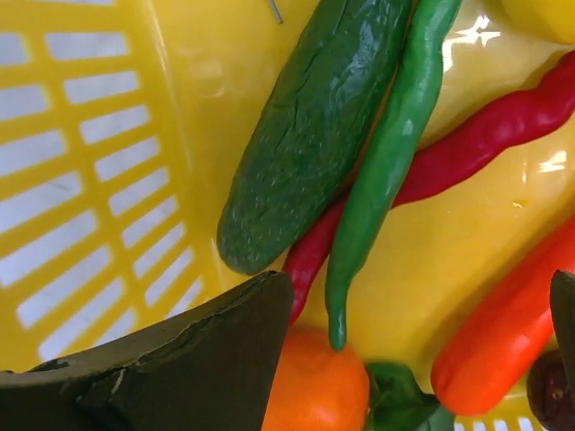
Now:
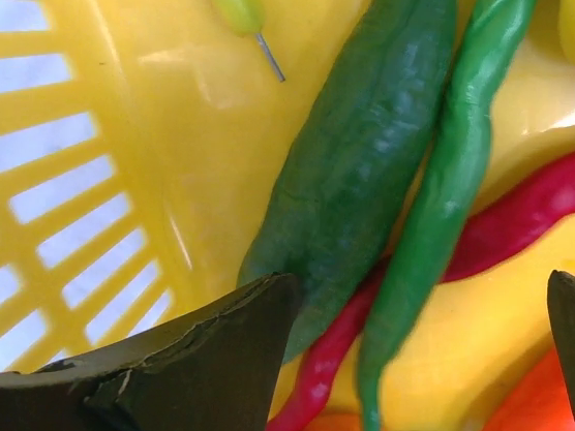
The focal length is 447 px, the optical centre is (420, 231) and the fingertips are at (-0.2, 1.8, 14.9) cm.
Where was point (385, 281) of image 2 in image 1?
[354, 192]
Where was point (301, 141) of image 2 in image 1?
[291, 65]
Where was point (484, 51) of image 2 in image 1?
out of view
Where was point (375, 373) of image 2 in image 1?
[343, 281]
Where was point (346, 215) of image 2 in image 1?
[324, 126]
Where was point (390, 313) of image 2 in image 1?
[355, 220]
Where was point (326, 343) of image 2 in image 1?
[303, 253]
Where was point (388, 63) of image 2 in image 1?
out of view
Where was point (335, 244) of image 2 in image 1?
[312, 145]
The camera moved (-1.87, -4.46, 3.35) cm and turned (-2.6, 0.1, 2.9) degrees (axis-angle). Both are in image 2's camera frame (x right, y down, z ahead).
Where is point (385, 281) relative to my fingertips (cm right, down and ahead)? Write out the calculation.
Match in image 1: (354, 192)
Lens distortion: small
With the camera's turn undone = (354, 192) rotated by (2.6, -0.1, -2.9) degrees = (350, 175)
Shift in y = 175 - 281 = -106 px
Pixels from centre = 175 - 231 = -56 px
Depth = (focal length * move down - pixels from centre * move ahead) / shift = (447 * (-4.46) - (-56) * 3.35) / (-106) = (-1993.62 - (-187.6)) / (-106) = -1806.02 / (-106) = 17.0 cm
Right of the camera = (x - centre x) * depth / focal length = (385 - 420) * 17.0 / 447 = -1.3 cm
Down from the camera = (y - centre y) * depth / focal length = (281 - 231) * 17.0 / 447 = 1.9 cm
From the fingertips = (right, down, depth) - fingertips = (-1.3, 1.9, 17.0) - (-0.2, 1.8, 14.9) = (-1.1, 0.1, 2.1) cm
Between the fingers? maybe
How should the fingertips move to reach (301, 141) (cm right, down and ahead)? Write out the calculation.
Match in image 1: (291, 65)
Lens distortion: small
With the camera's turn undone = (291, 65) rotated by (2.6, -0.1, -2.9) degrees = (279, 48)
Shift in y = 48 - 141 = -93 px
Pixels from centre = 48 - 231 = -183 px
Depth = (focal length * move down - pixels from centre * move ahead) / shift = (447 * (-4.46) - (-183) * 3.35) / (-93) = (-1993.62 - (-613.05)) / (-93) = -1380.57 / (-93) = 14.8 cm
Right of the camera = (x - centre x) * depth / focal length = (301 - 420) * 14.8 / 447 = -3.9 cm
Down from the camera = (y - centre y) * depth / focal length = (141 - 231) * 14.8 / 447 = -3.0 cm
From the fingertips = (right, down, depth) - fingertips = (-3.9, -3.0, 14.8) - (-0.2, 1.8, 14.9) = (-3.7, -4.8, -0.1) cm
Between the fingers? no
